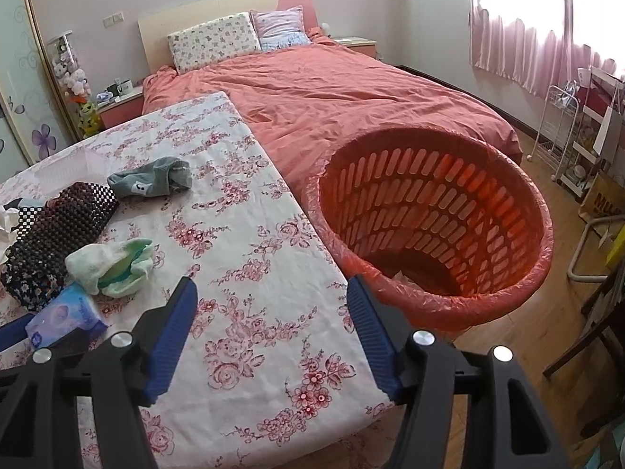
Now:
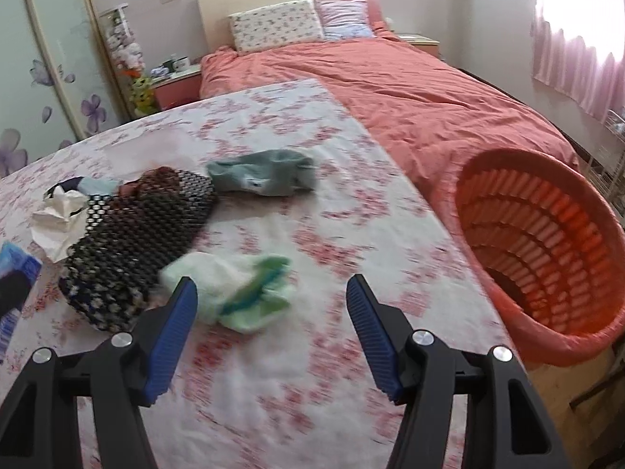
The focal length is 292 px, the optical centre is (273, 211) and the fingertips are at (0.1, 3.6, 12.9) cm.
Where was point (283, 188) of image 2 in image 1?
[161, 189]
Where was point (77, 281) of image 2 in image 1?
[11, 272]
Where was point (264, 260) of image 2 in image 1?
[131, 243]
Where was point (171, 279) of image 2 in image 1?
[71, 263]
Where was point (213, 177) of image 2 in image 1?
[112, 187]
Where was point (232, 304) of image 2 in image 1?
[111, 278]
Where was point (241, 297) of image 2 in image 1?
[117, 272]
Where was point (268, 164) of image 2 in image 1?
[153, 171]
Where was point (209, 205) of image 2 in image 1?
[110, 210]
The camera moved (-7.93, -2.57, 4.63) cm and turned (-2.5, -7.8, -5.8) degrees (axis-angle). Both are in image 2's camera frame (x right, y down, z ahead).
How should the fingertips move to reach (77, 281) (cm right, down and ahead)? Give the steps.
In image 1: (11, 272)
Lens distortion: large, but it has little effect on this depth
With the camera's turn undone = (11, 272) rotated by (2.5, 7.8, 5.8) degrees = (73, 231)
Parallax in y = 231 − 281 = -50 px
Pixels from centre = 231 − 211 = 20 px
Depth = (focal length × move down − pixels from centre × move ahead) / parallax = (292 × (-2.57) − 20 × 4.63) / (-50) = (-750.44 − 92.6) / (-50) = -843.04 / (-50) = 16.9 cm
Right of the camera ≈ -13.9 cm
Down from the camera ≈ 5.0 cm
Offset = (right, down, depth) − fingertips = (-13.9, 5.0, 16.9) − (0.1, 3.6, 12.9) = (-14.0, 1.4, 4.0) cm
Between the fingers? no
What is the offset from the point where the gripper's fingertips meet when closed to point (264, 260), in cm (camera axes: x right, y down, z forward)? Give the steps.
In image 1: (131, 243)
Lens distortion: too large to triangulate
Depth ≈ 18.2 cm
Right of the camera = (x − centre x) × depth / focal length = (264 − 273) × 18.2 / 292 = -0.6 cm
Down from the camera = (y − centre y) × depth / focal length = (260 − 211) × 18.2 / 292 = 3.1 cm
Offset = (right, down, depth) − fingertips = (-0.6, 3.1, 18.2) − (0.1, 3.6, 12.9) = (-0.7, -0.5, 5.3) cm
Between the fingers? no
